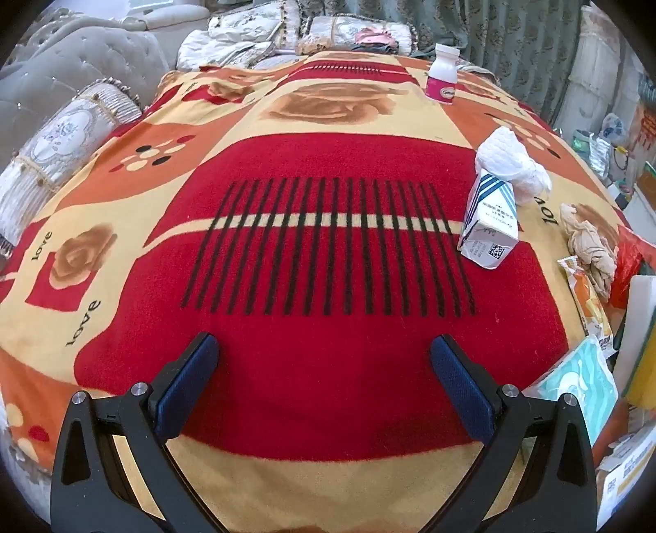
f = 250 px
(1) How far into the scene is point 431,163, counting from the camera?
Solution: ~0.198 m
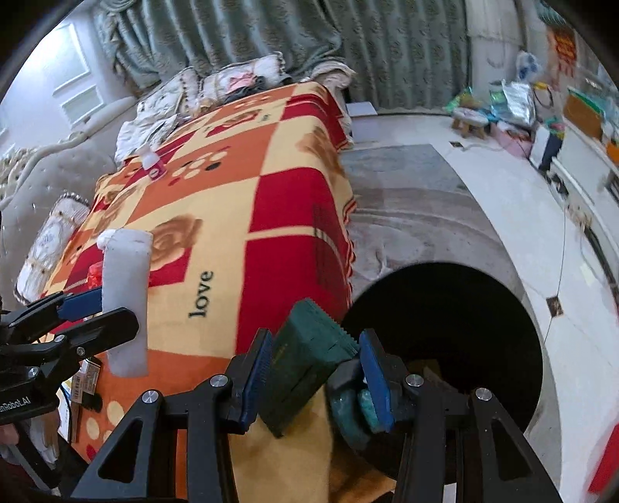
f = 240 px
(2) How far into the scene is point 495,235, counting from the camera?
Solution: ~0.730 m
